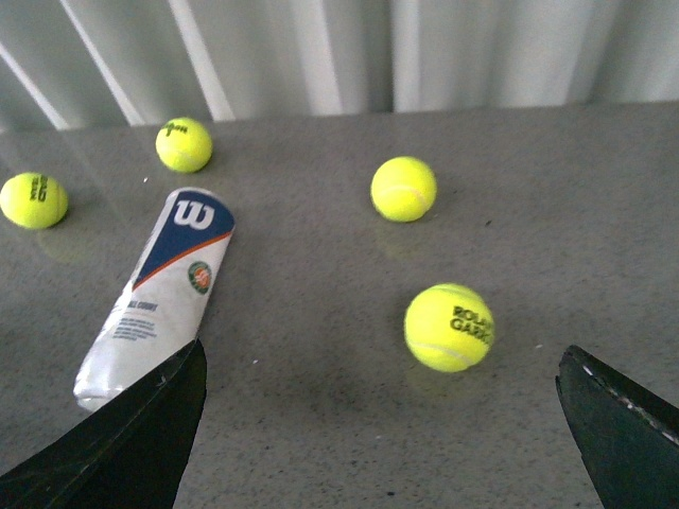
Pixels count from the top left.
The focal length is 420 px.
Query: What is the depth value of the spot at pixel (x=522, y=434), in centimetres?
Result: 30.7 cm
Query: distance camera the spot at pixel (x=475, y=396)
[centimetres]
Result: 32.9 cm
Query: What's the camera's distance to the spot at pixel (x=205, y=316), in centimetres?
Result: 41.3 cm
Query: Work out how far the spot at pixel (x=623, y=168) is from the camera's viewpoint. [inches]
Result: 18.8 in
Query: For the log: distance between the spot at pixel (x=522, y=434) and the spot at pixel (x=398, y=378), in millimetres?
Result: 99 mm
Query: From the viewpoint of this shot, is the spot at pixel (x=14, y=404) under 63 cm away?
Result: yes
